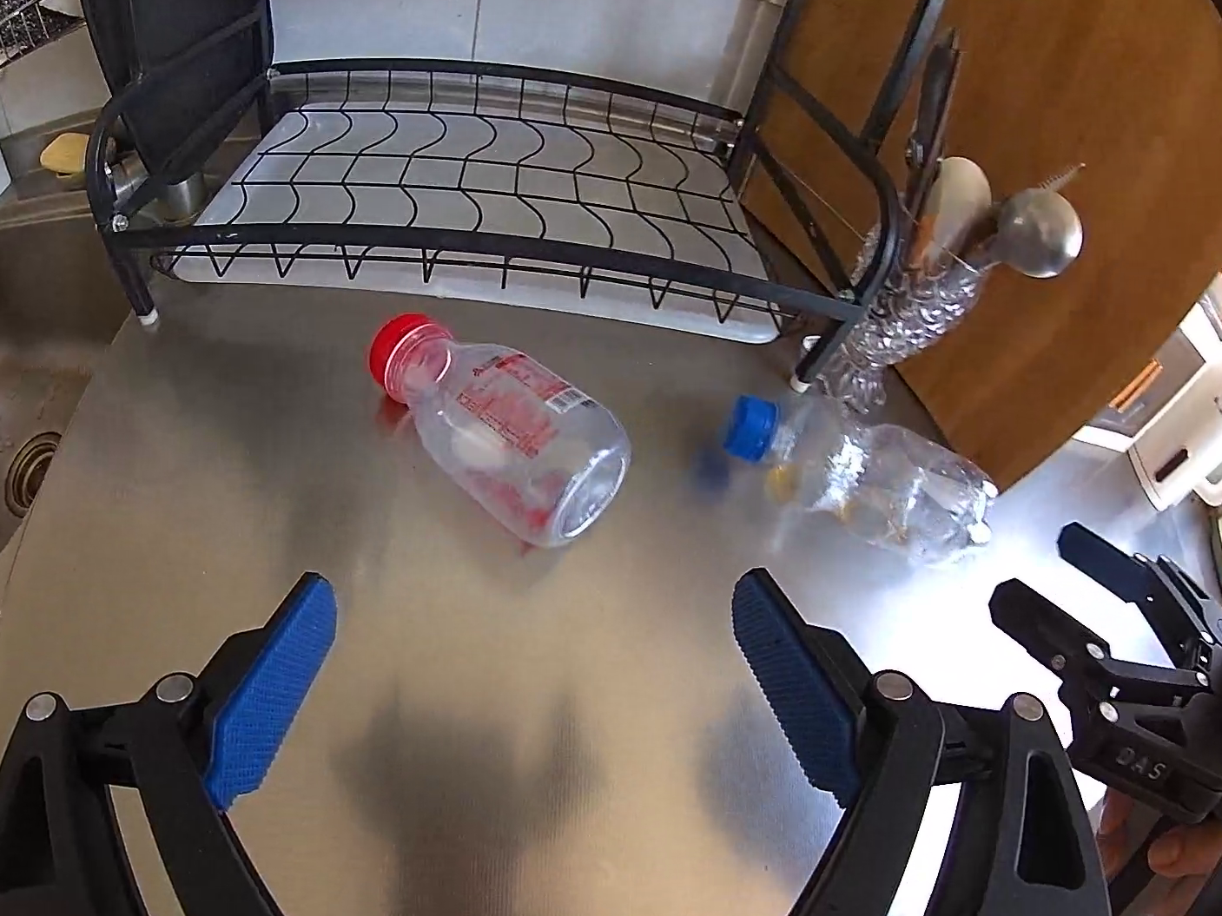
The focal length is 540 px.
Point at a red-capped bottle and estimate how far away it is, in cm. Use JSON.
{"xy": [511, 441], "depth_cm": 18.4}
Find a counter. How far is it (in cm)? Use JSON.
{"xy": [452, 739], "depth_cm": 17.5}
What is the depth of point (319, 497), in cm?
22.2
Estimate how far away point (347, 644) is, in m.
0.189
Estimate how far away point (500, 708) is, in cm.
18.4
